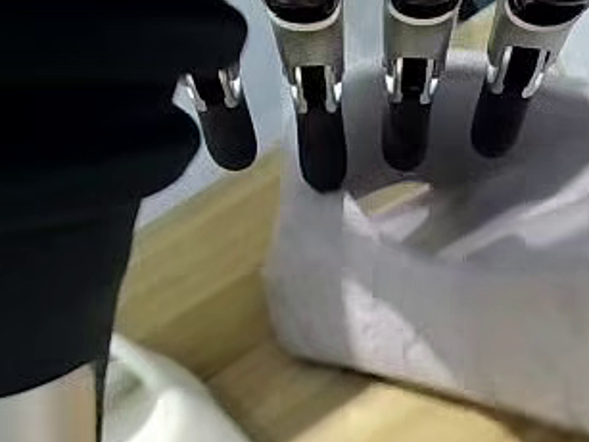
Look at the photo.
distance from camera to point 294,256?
16.4cm
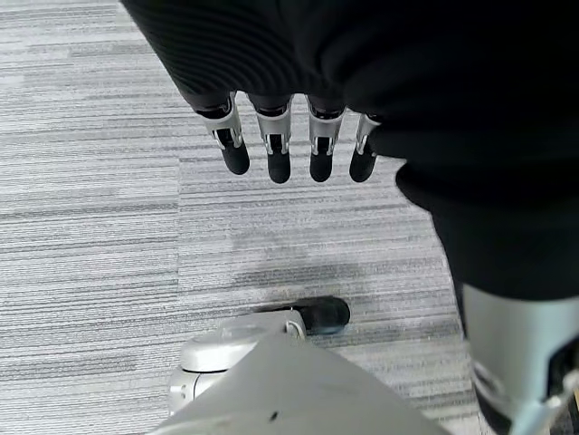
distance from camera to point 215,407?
11.6cm
